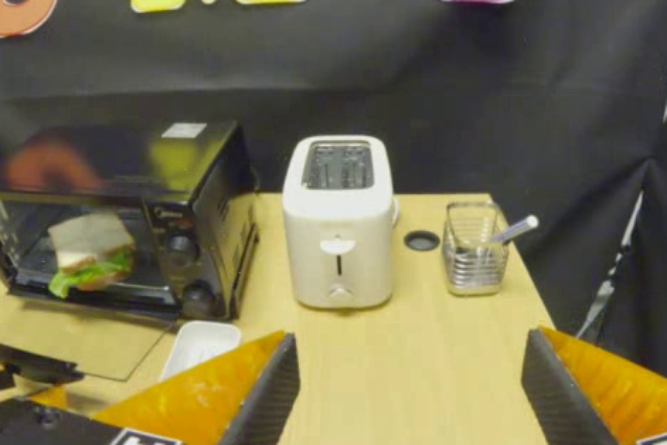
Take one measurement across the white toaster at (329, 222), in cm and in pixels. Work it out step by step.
Real span ≈ 12.1 cm
Opposite edges: (283, 222), (394, 222)
Span in the image = 394 − 283 = 111 px
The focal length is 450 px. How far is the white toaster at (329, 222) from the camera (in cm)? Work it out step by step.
Distance from the camera = focal length × real span ÷ span in the image = 450 × 12.1 ÷ 111 = 49.1 cm
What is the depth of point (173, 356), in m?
0.41
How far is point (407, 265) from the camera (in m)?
0.63
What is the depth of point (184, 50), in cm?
78.1
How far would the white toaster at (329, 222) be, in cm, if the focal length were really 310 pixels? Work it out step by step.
Distance from the camera = focal length × real span ÷ span in the image = 310 × 12.1 ÷ 111 = 33.8 cm
